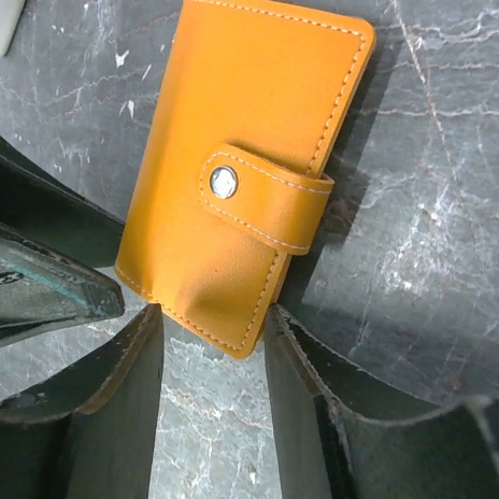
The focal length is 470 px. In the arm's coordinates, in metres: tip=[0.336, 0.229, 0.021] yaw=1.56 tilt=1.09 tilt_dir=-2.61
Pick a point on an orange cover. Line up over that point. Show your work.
Orange cover: pixel (269, 58)
Going straight down, the gripper lands at: (216, 311)
Offset right in the image ≈ 0.023 m
Offset up in the image ≈ 0.075 m
Image right, in the arm's axes = (cos(yaw), sin(yaw)) = (cos(1.56), sin(1.56)) = (0.011, 1.000)
Image up, in the arm's axes = (-sin(yaw), cos(yaw)) = (-1.000, 0.011)
Move = offset right × image right + offset up × image up = 0.023 × (0.011, 1.000) + 0.075 × (-1.000, 0.011) = (-0.075, 0.024) m
New position = tip + move = (0.336, 0.229) + (-0.075, 0.024) = (0.261, 0.253) m
Distance to move = √((-0.075)² + 0.024²) = 0.079 m
Lined up before moving (within 0.02 m)? 0.079 ≥ 0.02, so no
